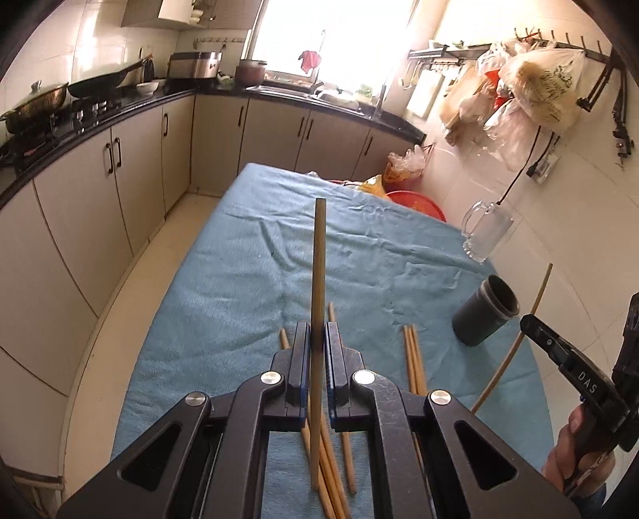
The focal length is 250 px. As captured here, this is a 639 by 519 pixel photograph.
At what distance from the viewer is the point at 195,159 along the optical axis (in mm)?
1404

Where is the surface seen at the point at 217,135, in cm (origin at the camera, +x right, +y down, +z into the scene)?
(-62.5, -81.7, 129.5)

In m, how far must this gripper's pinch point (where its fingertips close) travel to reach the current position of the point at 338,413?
0.067

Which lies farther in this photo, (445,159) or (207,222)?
(445,159)

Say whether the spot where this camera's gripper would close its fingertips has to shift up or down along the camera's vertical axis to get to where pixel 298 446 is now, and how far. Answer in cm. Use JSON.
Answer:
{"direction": "down", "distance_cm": 13.8}

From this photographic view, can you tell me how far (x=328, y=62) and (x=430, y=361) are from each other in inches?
79.70

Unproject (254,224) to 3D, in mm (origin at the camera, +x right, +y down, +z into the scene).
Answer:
(-105, -69, 395)

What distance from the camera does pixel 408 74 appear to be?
1.297 metres

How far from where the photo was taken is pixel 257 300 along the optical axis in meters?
0.297

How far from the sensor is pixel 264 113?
1.215 meters

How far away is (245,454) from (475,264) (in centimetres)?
65.6

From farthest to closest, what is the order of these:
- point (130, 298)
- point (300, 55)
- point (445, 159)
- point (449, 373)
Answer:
point (300, 55), point (445, 159), point (130, 298), point (449, 373)

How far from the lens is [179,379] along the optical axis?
7.78 inches

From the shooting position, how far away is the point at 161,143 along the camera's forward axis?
0.960 metres

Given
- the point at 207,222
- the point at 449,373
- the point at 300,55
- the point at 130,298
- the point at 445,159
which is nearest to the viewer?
the point at 449,373

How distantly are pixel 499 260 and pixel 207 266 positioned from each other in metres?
0.844

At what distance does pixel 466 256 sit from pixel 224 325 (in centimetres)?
58.5

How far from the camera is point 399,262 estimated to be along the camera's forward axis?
17.28 inches

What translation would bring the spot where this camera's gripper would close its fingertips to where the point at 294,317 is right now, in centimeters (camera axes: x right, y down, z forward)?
(-2.8, 2.8, 16.3)

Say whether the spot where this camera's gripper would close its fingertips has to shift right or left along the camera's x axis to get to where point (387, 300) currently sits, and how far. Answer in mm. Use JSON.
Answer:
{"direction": "right", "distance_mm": 107}

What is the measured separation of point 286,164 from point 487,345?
1.449 metres

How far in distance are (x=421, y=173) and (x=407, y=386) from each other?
4.253ft

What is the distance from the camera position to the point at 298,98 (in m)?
1.212

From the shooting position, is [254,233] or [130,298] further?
[130,298]

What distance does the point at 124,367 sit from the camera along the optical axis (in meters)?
0.700

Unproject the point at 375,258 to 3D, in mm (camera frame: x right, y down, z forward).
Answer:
(102, -14, 426)

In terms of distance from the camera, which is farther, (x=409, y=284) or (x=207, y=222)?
(x=409, y=284)
